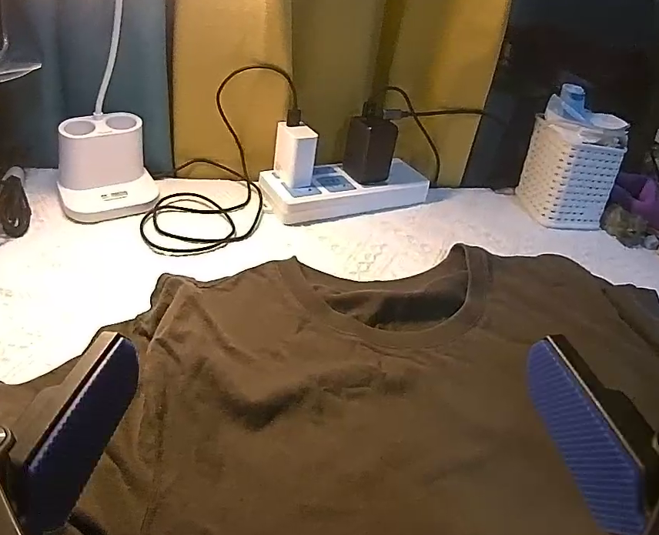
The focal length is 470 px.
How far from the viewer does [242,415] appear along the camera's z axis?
0.907ft

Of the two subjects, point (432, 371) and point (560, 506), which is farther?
point (432, 371)

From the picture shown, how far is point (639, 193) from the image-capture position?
529 millimetres

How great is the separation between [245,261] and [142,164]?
0.181m

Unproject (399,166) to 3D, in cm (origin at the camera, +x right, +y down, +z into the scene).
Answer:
(8.5, -12.1, 55.9)

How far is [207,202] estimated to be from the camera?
18.85 inches

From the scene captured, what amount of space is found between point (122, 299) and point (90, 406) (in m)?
0.282

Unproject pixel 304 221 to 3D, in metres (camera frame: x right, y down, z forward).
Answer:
(-0.025, -0.047, 0.478)

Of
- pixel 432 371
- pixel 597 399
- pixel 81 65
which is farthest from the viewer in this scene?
pixel 81 65

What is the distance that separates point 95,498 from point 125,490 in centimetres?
1.8

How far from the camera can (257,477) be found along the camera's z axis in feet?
0.812

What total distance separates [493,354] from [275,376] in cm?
17.0

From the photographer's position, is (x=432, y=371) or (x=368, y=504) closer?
(x=368, y=504)

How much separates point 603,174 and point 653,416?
31.5 cm

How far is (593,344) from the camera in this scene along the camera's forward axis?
14.16 inches

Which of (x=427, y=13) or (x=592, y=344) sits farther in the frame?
(x=427, y=13)

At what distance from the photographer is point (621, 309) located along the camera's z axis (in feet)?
1.260

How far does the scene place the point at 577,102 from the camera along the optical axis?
0.465m

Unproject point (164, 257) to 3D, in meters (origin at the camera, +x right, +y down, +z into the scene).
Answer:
(-0.144, -0.006, 0.396)

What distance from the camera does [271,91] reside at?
1.478 ft

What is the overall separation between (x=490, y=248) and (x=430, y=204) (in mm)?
97

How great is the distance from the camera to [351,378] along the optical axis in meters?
0.315

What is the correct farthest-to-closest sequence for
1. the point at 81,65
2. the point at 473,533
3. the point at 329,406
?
the point at 81,65, the point at 329,406, the point at 473,533
